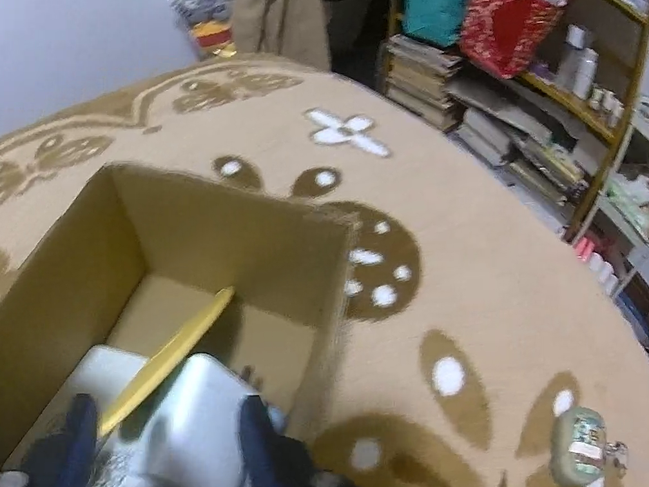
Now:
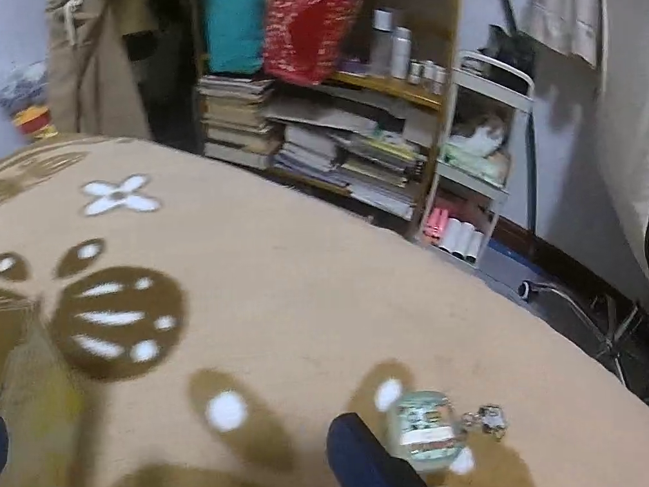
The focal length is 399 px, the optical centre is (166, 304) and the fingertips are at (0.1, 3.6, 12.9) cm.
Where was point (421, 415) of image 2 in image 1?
[587, 430]
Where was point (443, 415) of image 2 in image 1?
[599, 436]
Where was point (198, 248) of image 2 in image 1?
[428, 207]
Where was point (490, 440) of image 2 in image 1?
[615, 475]
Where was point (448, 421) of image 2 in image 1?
[601, 444]
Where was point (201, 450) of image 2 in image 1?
[421, 408]
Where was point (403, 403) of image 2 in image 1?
[578, 415]
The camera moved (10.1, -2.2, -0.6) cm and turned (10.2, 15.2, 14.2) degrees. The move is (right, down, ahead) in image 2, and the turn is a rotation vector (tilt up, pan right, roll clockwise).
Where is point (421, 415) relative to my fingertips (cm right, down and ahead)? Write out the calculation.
In image 1: (587, 430)
Lens distortion: too large to triangulate
Depth by eye ≈ 21.3 cm
Right of the camera ≈ 16.6 cm
Down from the camera ≈ 7.2 cm
From the fingertips = (right, down, depth) - fingertips = (16.6, 7.2, 21.3) - (0.1, 3.6, 12.9) = (16.5, 3.6, 8.4) cm
Between the fingers? no
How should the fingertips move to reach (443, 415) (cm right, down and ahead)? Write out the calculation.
In image 1: (599, 436)
Lens distortion: too large to triangulate
Depth by eye ≈ 21.1 cm
Right of the camera ≈ 18.4 cm
Down from the camera ≈ 7.4 cm
From the fingertips = (right, down, depth) - fingertips = (18.4, 7.4, 21.1) - (0.1, 3.6, 12.9) = (18.3, 3.8, 8.2) cm
Between the fingers? no
